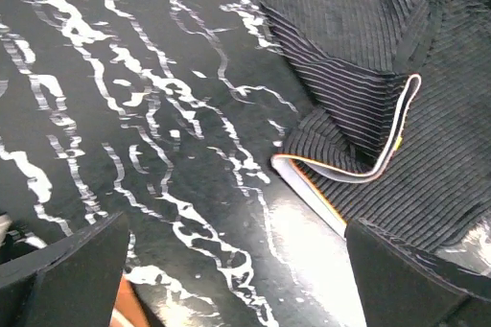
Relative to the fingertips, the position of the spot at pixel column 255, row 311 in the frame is lower.
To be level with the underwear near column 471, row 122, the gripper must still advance 178 mm.
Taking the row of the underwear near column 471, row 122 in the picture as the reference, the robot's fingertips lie below it.
